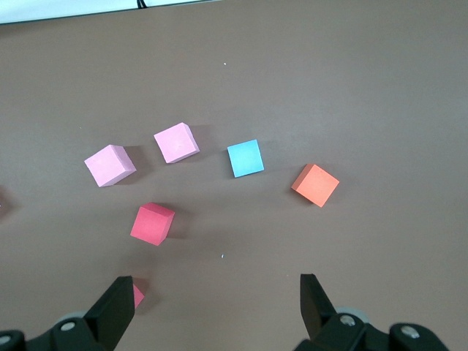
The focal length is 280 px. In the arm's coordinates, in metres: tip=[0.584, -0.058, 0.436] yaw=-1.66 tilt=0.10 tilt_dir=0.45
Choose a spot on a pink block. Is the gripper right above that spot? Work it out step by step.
Pink block: at (176, 142)
Going straight down, the gripper lands at: (239, 197)
Offset right in the picture ~ -0.116 m
Offset up in the picture ~ 0.114 m
Picture right, in the arm's axes = (cos(yaw), sin(yaw)) = (cos(-1.66), sin(-1.66)) = (-0.089, -0.996)
Picture up, in the arm's axes = (-sin(yaw), cos(yaw)) = (0.996, -0.089)
Move = offset right * picture right + offset up * picture up = -0.116 * (-0.089, -0.996) + 0.114 * (0.996, -0.089) = (0.124, 0.105) m
Target = tip + move = (0.584, -0.058) + (0.124, 0.105) = (0.708, 0.047) m
Distance to move = sqrt(0.124**2 + 0.105**2) = 0.162 m
Lined up (within 0.02 m)? 0.162 >= 0.02, so no
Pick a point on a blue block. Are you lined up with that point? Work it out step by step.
Blue block: at (244, 153)
Going straight down, the gripper lands at: (239, 197)
Offset right in the picture ~ 0.013 m
Offset up in the picture ~ 0.090 m
Picture right, in the arm's axes = (cos(yaw), sin(yaw)) = (cos(-1.66), sin(-1.66)) = (-0.089, -0.996)
Picture up, in the arm's axes = (-sin(yaw), cos(yaw)) = (0.996, -0.089)
Move = offset right * picture right + offset up * picture up = 0.013 * (-0.089, -0.996) + 0.090 * (0.996, -0.089) = (0.088, -0.021) m
Target = tip + move = (0.584, -0.058) + (0.088, -0.021) = (0.672, -0.079) m
Distance to move = sqrt(0.088**2 + (-0.021)**2) = 0.090 m
Lined up (within 0.02 m)? 0.090 >= 0.02, so no
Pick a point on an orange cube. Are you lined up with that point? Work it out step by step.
Orange cube: at (314, 183)
Going straight down, the gripper lands at: (239, 197)
Offset right in the picture ~ 0.145 m
Offset up in the picture ~ 0.032 m
Picture right, in the arm's axes = (cos(yaw), sin(yaw)) = (cos(-1.66), sin(-1.66)) = (-0.089, -0.996)
Picture up, in the arm's axes = (-sin(yaw), cos(yaw)) = (0.996, -0.089)
Move = offset right * picture right + offset up * picture up = 0.145 * (-0.089, -0.996) + 0.032 * (0.996, -0.089) = (0.019, -0.147) m
Target = tip + move = (0.584, -0.058) + (0.019, -0.147) = (0.603, -0.205) m
Distance to move = sqrt(0.019**2 + (-0.147)**2) = 0.148 m
Lined up (within 0.02 m)? 0.148 >= 0.02, so no
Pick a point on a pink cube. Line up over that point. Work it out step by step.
Pink cube: at (153, 221)
Going straight down, the gripper lands at: (239, 197)
Offset right in the picture ~ -0.165 m
Offset up in the picture ~ -0.038 m
Picture right, in the arm's axes = (cos(yaw), sin(yaw)) = (cos(-1.66), sin(-1.66)) = (-0.089, -0.996)
Picture up, in the arm's axes = (-sin(yaw), cos(yaw)) = (0.996, -0.089)
Move = offset right * picture right + offset up * picture up = -0.165 * (-0.089, -0.996) + (-0.038) * (0.996, -0.089) = (-0.023, 0.168) m
Target = tip + move = (0.584, -0.058) + (-0.023, 0.168) = (0.561, 0.110) m
Distance to move = sqrt((-0.023)**2 + 0.168**2) = 0.170 m
Lined up before moving (within 0.02 m)? 0.170 >= 0.02, so no
